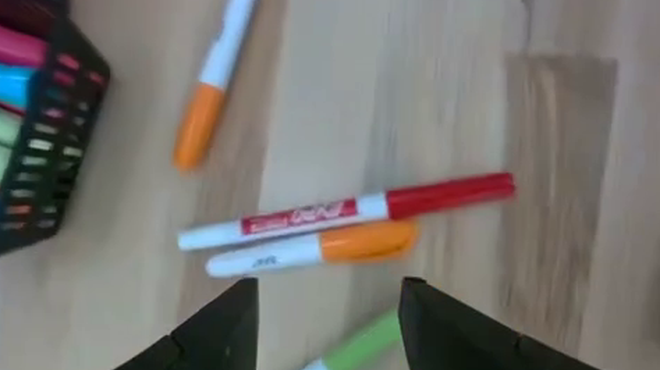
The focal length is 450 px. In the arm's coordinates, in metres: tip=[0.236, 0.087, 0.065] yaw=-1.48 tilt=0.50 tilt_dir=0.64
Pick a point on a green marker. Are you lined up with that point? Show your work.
Green marker: at (369, 342)
Where the gripper would land: (370, 282)
Offset right in the picture ~ 0.000 m
Offset up in the picture ~ -0.024 m
Picture right, in the arm's axes = (cos(yaw), sin(yaw)) = (cos(-1.48), sin(-1.48)) = (0.091, -0.996)
Picture up, in the arm's axes = (-sin(yaw), cos(yaw)) = (0.996, 0.091)
Move = offset right * picture right + offset up * picture up = 0.000 * (0.091, -0.996) + (-0.024) * (0.996, 0.091) = (-0.024, -0.002) m
Goal = tip + move = (0.236, 0.087) + (-0.024, -0.002) = (0.212, 0.085) m
Distance to move = sqrt((-0.024)**2 + (-0.002)**2) = 0.024 m
Lined up (within 0.02 m)? 0.024 >= 0.02, so no
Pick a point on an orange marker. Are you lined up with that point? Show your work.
Orange marker: at (379, 241)
Where the gripper would land: (370, 282)
Offset right in the picture ~ 0.005 m
Offset up in the picture ~ 0.017 m
Picture right, in the arm's axes = (cos(yaw), sin(yaw)) = (cos(-1.48), sin(-1.48)) = (0.091, -0.996)
Picture up, in the arm's axes = (-sin(yaw), cos(yaw)) = (0.996, 0.091)
Move = offset right * picture right + offset up * picture up = 0.005 * (0.091, -0.996) + 0.017 * (0.996, 0.091) = (0.017, -0.003) m
Goal = tip + move = (0.236, 0.087) + (0.017, -0.003) = (0.253, 0.084) m
Distance to move = sqrt(0.017**2 + (-0.003)**2) = 0.017 m
Lined up (within 0.02 m)? 0.017 < 0.02, so yes
